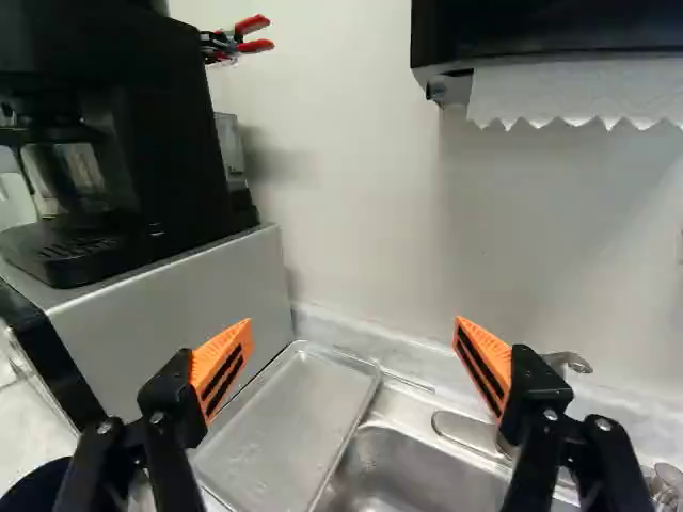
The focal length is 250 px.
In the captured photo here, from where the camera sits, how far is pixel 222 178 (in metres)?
0.41

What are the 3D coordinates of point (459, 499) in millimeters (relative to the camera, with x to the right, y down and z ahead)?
(184, 398, 431)

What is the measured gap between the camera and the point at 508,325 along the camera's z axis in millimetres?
456

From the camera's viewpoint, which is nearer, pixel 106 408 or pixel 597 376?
pixel 106 408

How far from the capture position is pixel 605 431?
96 mm

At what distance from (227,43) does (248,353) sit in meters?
0.44

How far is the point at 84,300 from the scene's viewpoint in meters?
0.26

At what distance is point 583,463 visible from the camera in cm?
10.2

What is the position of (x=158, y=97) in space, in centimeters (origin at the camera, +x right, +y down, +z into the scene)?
(-24.0, -21.2, 31.1)

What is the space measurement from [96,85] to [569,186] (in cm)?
59.3

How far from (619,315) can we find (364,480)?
1.717 feet

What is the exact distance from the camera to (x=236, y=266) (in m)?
0.43

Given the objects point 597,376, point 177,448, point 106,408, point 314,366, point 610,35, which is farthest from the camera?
point 314,366

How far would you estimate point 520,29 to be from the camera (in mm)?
164

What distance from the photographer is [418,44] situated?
194 millimetres

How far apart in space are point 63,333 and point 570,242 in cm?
63.0

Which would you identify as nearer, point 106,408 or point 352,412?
point 106,408

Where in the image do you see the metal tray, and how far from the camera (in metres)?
(288, 427), 0.462 metres
